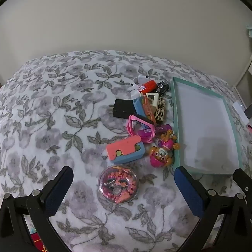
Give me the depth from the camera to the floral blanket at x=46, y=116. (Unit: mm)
Depth: 306 mm.
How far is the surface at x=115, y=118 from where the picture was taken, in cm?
About 31.4 cm.
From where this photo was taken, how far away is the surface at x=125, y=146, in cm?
Roughly 22.5 cm from the viewpoint.
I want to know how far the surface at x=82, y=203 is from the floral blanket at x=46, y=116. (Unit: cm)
Best guess: 26.8 cm.
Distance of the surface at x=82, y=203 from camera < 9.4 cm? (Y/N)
N
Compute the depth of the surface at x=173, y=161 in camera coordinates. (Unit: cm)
23.3 cm from the camera.
